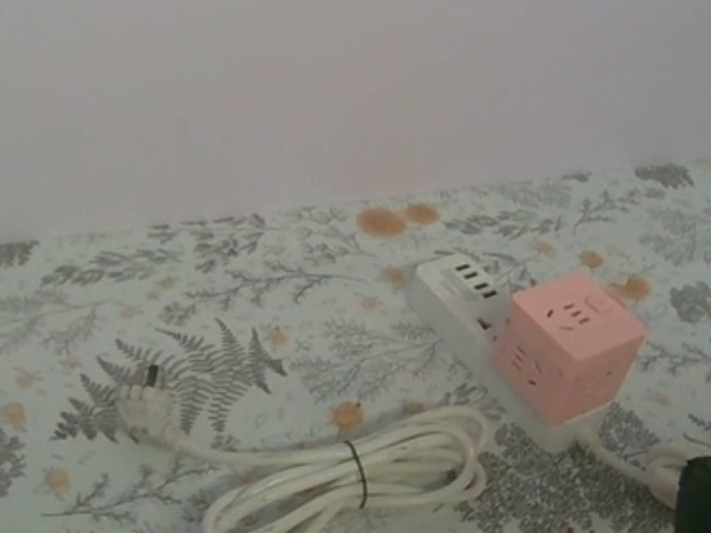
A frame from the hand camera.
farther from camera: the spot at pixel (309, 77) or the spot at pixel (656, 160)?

the spot at pixel (656, 160)

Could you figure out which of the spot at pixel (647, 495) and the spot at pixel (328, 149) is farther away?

the spot at pixel (328, 149)

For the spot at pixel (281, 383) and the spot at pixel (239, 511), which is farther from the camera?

the spot at pixel (281, 383)

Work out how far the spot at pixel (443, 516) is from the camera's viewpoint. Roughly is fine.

50cm

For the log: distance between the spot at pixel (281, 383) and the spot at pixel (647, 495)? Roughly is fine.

23cm

